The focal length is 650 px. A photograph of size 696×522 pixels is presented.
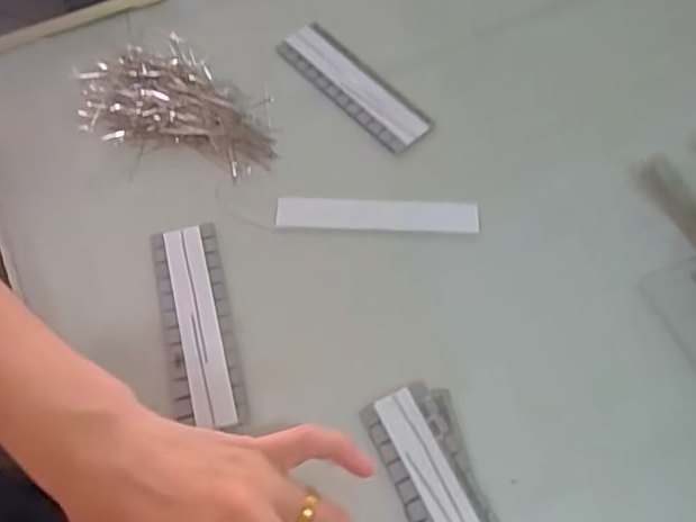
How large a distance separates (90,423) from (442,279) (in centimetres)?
21.2

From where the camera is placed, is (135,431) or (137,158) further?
(137,158)

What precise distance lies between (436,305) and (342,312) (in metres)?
0.057

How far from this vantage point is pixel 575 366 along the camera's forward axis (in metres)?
0.376

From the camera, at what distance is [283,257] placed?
15.42 inches

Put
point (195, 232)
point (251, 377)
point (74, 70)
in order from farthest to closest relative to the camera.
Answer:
point (74, 70), point (195, 232), point (251, 377)

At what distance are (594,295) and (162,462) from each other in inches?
10.31

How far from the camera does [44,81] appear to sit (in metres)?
0.445

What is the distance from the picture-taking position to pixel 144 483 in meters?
0.265

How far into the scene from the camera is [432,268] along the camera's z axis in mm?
396

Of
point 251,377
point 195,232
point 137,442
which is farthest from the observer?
point 195,232

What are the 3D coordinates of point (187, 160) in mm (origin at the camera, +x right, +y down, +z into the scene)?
(-105, -66, 422)

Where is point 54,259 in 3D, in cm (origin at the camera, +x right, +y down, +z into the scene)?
(-17.5, -0.1, 38.6)

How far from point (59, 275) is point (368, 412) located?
7.84 inches

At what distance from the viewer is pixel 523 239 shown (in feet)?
1.299

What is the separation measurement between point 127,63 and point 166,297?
18.1 cm

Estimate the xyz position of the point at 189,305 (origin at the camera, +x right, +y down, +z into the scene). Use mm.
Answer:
(-92, 26, 376)

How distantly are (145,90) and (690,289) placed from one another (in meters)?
0.374

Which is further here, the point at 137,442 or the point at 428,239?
the point at 428,239

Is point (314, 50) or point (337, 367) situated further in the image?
point (314, 50)

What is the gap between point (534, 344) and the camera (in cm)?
38.2

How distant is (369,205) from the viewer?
40.9 centimetres

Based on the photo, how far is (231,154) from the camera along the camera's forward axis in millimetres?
422
